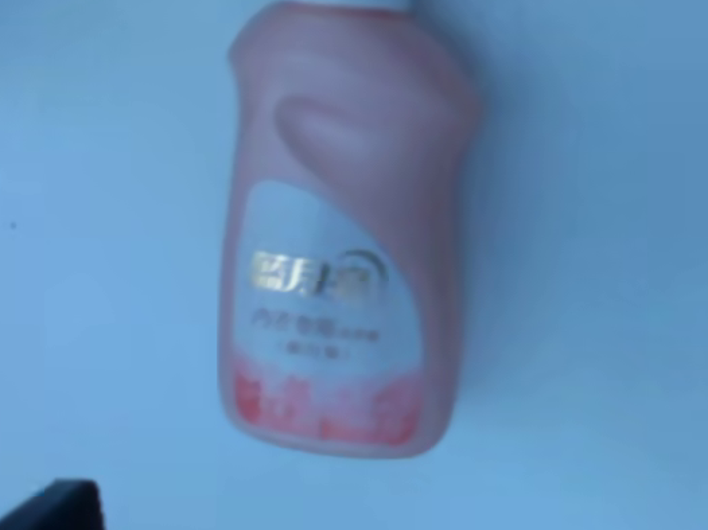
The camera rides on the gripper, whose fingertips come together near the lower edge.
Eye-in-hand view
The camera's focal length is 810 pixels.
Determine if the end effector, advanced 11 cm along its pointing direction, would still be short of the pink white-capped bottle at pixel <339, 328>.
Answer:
no
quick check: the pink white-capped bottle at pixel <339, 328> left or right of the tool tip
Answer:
left
